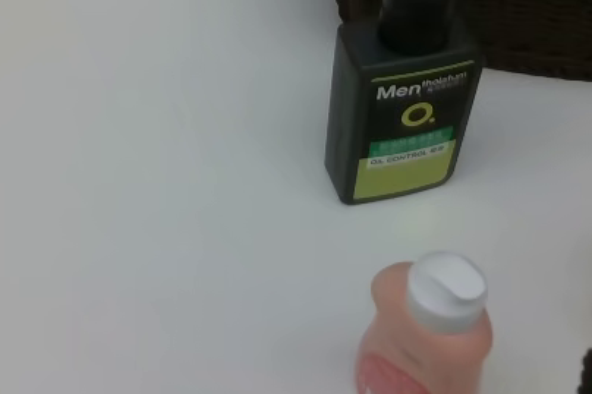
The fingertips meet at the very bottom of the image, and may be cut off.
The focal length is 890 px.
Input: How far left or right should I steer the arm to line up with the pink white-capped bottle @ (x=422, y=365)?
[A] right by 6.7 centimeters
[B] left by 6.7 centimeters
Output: [A]
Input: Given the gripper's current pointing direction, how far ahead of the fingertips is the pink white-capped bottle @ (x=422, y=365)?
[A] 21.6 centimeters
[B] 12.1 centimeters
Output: [A]
